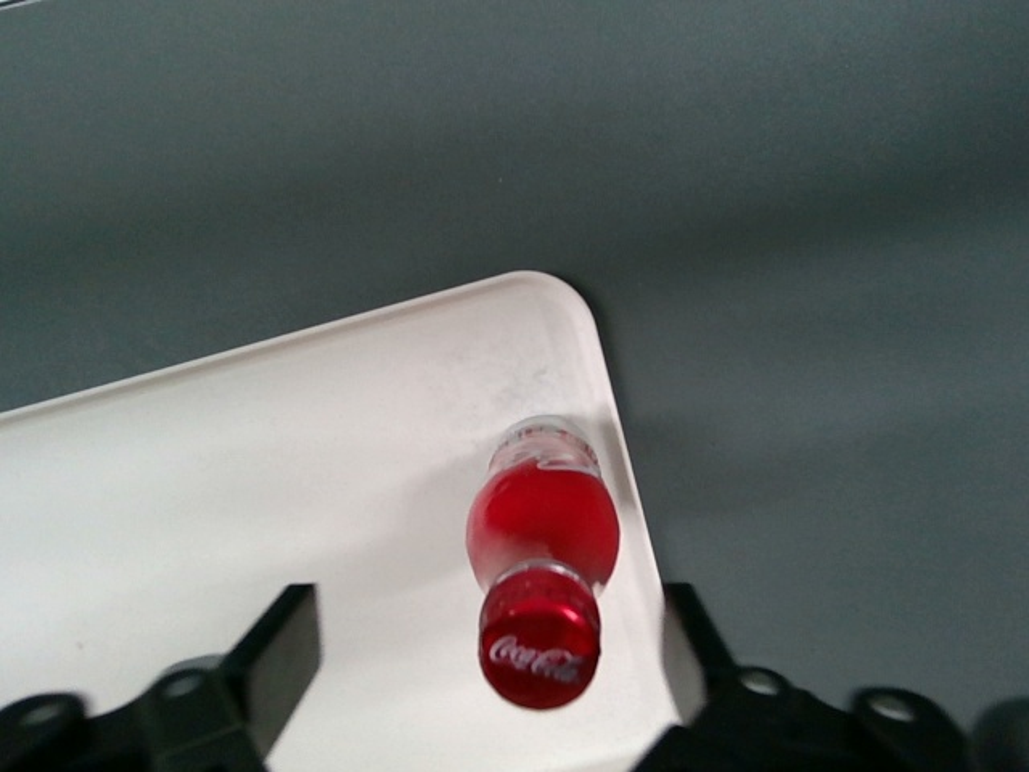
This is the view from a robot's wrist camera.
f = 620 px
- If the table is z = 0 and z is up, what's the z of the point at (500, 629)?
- around 17.8 centimetres
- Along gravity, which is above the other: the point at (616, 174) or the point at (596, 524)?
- the point at (596, 524)
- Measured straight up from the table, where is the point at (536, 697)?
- around 17.8 centimetres
